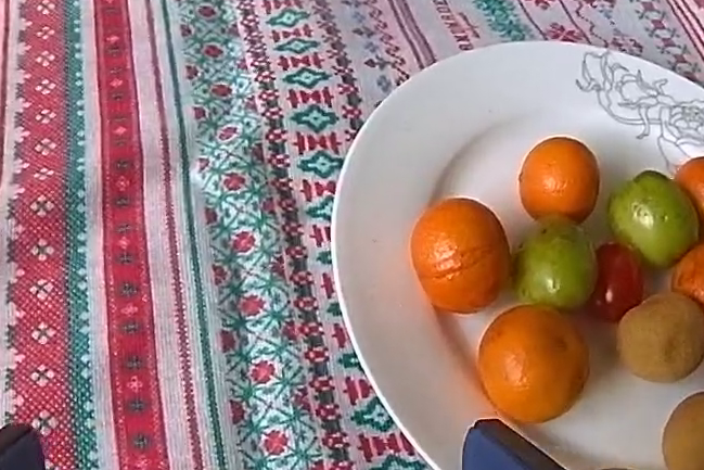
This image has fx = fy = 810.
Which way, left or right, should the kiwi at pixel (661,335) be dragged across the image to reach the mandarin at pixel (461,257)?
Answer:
Left
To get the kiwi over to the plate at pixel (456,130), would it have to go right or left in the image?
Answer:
Left
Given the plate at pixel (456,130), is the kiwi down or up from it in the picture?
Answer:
Down
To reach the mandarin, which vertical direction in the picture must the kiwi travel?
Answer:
Up
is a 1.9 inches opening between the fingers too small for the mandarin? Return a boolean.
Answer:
False
